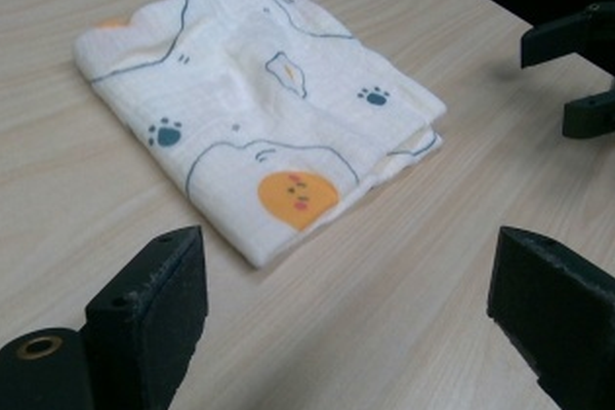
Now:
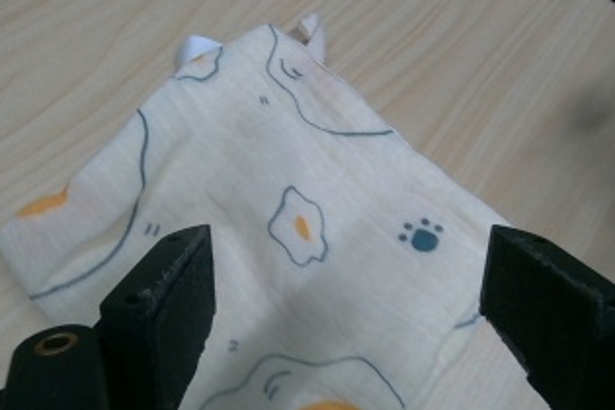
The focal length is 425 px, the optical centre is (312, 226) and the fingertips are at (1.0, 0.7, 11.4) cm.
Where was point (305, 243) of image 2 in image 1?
[291, 80]
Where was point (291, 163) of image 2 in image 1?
[284, 42]
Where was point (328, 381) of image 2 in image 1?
[303, 157]
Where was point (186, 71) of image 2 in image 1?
out of view
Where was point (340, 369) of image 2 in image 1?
[312, 151]
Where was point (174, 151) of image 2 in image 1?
[204, 18]
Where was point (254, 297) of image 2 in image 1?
[252, 109]
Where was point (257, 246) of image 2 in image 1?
[256, 80]
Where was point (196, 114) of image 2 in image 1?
[219, 5]
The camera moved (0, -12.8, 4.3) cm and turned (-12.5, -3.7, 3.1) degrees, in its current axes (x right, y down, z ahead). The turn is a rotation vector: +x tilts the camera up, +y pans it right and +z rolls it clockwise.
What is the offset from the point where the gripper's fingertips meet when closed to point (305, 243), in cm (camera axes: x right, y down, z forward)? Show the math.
Same point in image 1: (291, 80)
Lens distortion: small
Corrected for the turn = (291, 80) rotated by (12.5, 3.7, -3.1) degrees = (306, -33)
Parallax in y = -33 - 243 = -276 px
Pixels from centre = -33 - 226 = -259 px
Depth = (focal length × move down - pixels from centre × move ahead) / parallax = (425 × (-12.8) - (-259) × 4.3) / (-276) = (-5440 - (-1113.7)) / (-276) = -4326.3 / (-276) = 15.7 cm
Right of the camera = (x - centre x) × depth / focal length = (305 - 312) × 15.7 / 425 = -0.3 cm
Down from the camera = (y - centre y) × depth / focal length = (243 - 226) × 15.7 / 425 = 0.6 cm
From the fingertips = (right, down, depth) - fingertips = (-0.3, 0.6, 15.7) - (1.0, 0.7, 11.4) = (-1.3, -0.1, 4.3) cm
Between the fingers? no
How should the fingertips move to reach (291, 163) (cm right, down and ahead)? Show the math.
Same point in image 1: (284, 42)
Lens distortion: small
Corrected for the turn = (284, 42) rotated by (12.5, 3.7, -3.1) degrees = (296, -80)
Parallax in y = -80 - 163 = -243 px
Pixels from centre = -80 - 226 = -306 px
Depth = (focal length × move down - pixels from centre × move ahead) / parallax = (425 × (-12.8) - (-306) × 4.3) / (-243) = (-5440 - (-1315.8)) / (-243) = -4124.2 / (-243) = 17.0 cm
Right of the camera = (x - centre x) × depth / focal length = (291 - 312) × 17.0 / 425 = -0.8 cm
Down from the camera = (y - centre y) × depth / focal length = (163 - 226) × 17.0 / 425 = -2.5 cm
From the fingertips = (right, down, depth) - fingertips = (-0.8, -2.5, 17.0) - (1.0, 0.7, 11.4) = (-1.8, -3.2, 5.6) cm
Between the fingers? no
